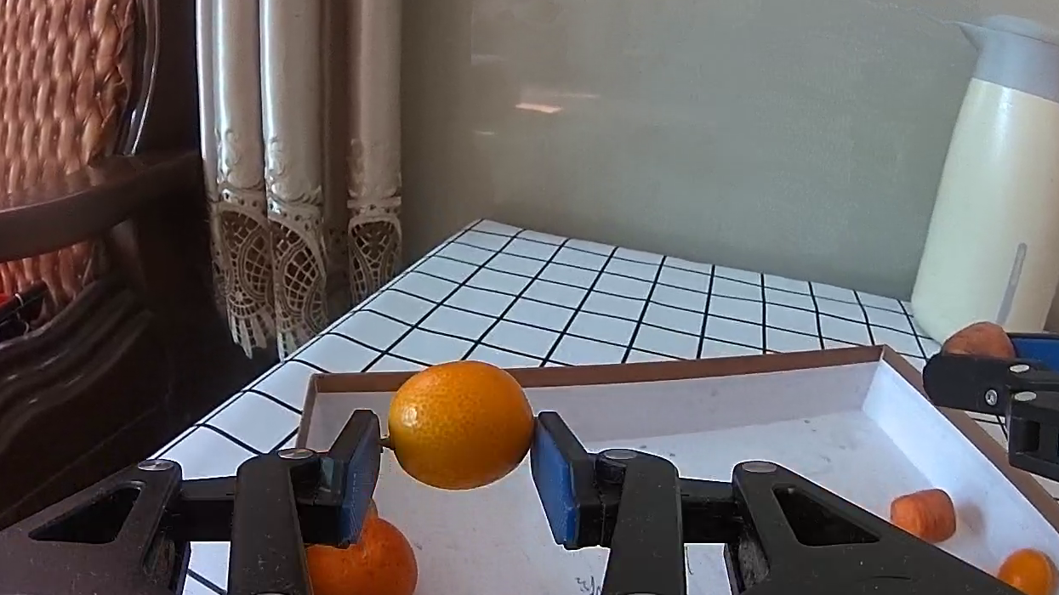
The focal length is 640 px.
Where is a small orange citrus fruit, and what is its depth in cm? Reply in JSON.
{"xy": [459, 421], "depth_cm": 13.9}
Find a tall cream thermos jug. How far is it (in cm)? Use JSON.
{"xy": [999, 236], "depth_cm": 35.0}
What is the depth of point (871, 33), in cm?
45.6
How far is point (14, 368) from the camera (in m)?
0.54
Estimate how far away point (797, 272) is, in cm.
55.5
